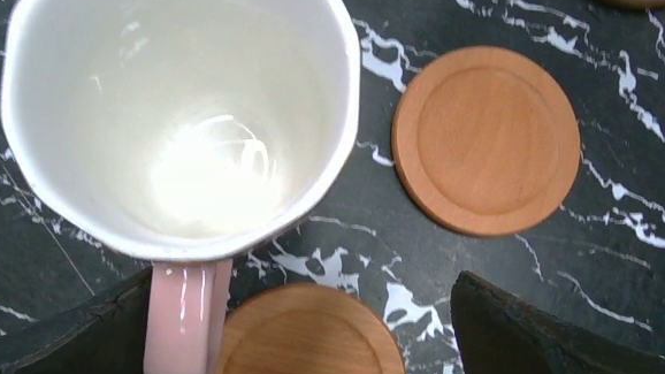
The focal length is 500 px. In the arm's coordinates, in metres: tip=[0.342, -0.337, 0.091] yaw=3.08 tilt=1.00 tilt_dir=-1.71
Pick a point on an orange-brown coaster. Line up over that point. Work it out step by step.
Orange-brown coaster: pixel (486, 131)
Spot straight below the gripper: (293, 279)
Error right in the picture ~ 0.090 m
Error up in the picture ~ 0.069 m
Picture right, in the arm's axes = (cos(yaw), sin(yaw)) = (cos(3.08), sin(3.08)) = (-0.998, 0.062)
Picture up, in the arm's axes = (-sin(yaw), cos(yaw)) = (-0.062, -0.998)
Move = error right * picture right + error up * picture up = 0.090 * (-0.998, 0.062) + 0.069 * (-0.062, -0.998) = (-0.094, -0.063) m
Target = tip + move = (0.342, -0.337) + (-0.094, -0.063) = (0.248, -0.400) m
Length of the move = sqrt((-0.094)**2 + (-0.063)**2) = 0.113 m
Lined up to begin with (within 0.02 m)? 0.113 >= 0.02, so no
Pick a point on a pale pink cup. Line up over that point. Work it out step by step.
Pale pink cup: pixel (181, 83)
Spot straight below the gripper: (293, 279)
Error right in the picture ~ -0.038 m
Error up in the picture ~ 0.057 m
Picture right, in the arm's axes = (cos(yaw), sin(yaw)) = (cos(3.08), sin(3.08)) = (-0.998, 0.062)
Picture up, in the arm's axes = (-sin(yaw), cos(yaw)) = (-0.062, -0.998)
Move = error right * picture right + error up * picture up = -0.038 * (-0.998, 0.062) + 0.057 * (-0.062, -0.998) = (0.034, -0.059) m
Target = tip + move = (0.342, -0.337) + (0.034, -0.059) = (0.376, -0.396) m
Length of the move = sqrt(0.034**2 + (-0.059)**2) = 0.068 m
Lined up to begin with (within 0.02 m)? 0.068 >= 0.02, so no
